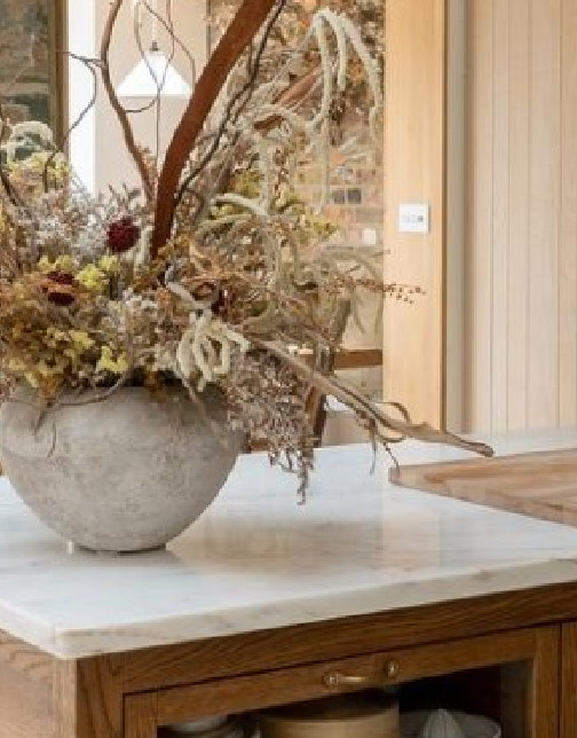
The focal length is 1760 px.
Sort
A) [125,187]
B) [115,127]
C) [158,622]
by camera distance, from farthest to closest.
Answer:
1. [115,127]
2. [125,187]
3. [158,622]

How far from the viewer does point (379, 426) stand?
7.05ft

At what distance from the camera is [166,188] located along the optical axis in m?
2.13

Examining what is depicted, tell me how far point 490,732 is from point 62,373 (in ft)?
2.26

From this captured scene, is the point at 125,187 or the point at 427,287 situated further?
the point at 427,287

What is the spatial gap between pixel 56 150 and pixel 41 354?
350 millimetres

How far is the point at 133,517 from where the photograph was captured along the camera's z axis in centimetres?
214

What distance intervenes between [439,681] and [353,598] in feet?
1.07

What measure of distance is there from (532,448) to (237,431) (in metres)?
1.01

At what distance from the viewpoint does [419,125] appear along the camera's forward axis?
5999 millimetres

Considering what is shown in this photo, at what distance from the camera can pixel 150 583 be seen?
202 centimetres

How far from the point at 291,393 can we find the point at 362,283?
178mm

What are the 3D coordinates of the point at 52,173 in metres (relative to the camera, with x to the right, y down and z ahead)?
(-0.30, -0.24, 2.21)

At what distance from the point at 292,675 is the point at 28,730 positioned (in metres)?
0.30

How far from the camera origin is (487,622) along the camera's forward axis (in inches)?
83.0

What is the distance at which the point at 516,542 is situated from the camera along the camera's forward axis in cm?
224

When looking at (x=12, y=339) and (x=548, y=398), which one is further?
(x=548, y=398)

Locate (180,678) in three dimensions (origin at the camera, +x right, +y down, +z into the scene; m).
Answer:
(-0.12, 0.33, 1.89)

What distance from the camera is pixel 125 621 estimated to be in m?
1.84

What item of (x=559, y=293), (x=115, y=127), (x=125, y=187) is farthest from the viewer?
(x=115, y=127)

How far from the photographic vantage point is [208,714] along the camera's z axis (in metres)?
1.92

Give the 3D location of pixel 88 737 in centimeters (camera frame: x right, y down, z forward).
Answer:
(-21, 38, 184)

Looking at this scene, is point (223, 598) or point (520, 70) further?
point (520, 70)
